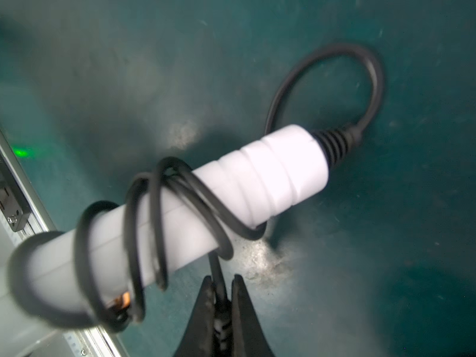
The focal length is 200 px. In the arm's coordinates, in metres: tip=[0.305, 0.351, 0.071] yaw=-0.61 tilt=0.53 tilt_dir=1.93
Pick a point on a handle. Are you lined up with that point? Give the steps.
Handle: at (236, 192)
Spot straight below the gripper: (255, 235)
Gap right in the picture ≈ 0.008 m, ignoring height (the point only appears left of the landing spot because of the viewpoint)
Gap up in the picture ≈ 0.046 m
Picture right, in the arm's axes = (cos(yaw), sin(yaw)) = (cos(-0.61), sin(-0.61)) = (0.820, -0.573)
Picture up, in the arm's axes = (-sin(yaw), cos(yaw)) = (0.573, 0.820)
Move = gap right · picture right + gap up · picture up = 0.008 · (0.820, -0.573) + 0.046 · (0.573, 0.820) = (0.033, 0.033) m
Target = tip + move = (0.305, 0.351) + (0.033, 0.033) = (0.338, 0.384) m
Length of the move = √(0.033² + 0.033²) = 0.047 m
Lined up (within 0.02 m)? 0.047 ≥ 0.02, so no
